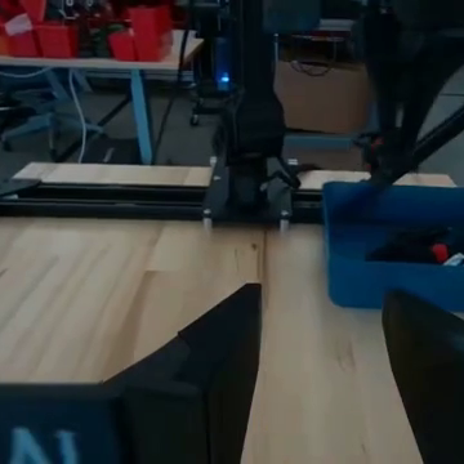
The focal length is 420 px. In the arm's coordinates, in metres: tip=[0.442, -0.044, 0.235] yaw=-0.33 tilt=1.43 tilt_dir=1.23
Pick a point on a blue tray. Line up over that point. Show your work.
Blue tray: at (356, 279)
Going straight down, the gripper lands: below the image
Error right in the image ≈ 0.065 m
Error up in the image ≈ 0.275 m
Image right, in the arm's axes = (cos(yaw), sin(yaw)) = (cos(-0.33), sin(-0.33)) = (0.946, -0.324)
Image up, in the arm's axes = (-sin(yaw), cos(yaw)) = (0.324, 0.946)
Move = error right · image right + error up · image up = 0.065 · (0.946, -0.324) + 0.275 · (0.324, 0.946) = (0.151, 0.239) m
Target = tip + move = (0.442, -0.044) + (0.151, 0.239) = (0.593, 0.195) m
Length of the move = √(0.151² + 0.239²) = 0.283 m
Lined up before the move (within 0.02 m)? 0.283 ≥ 0.02, so no
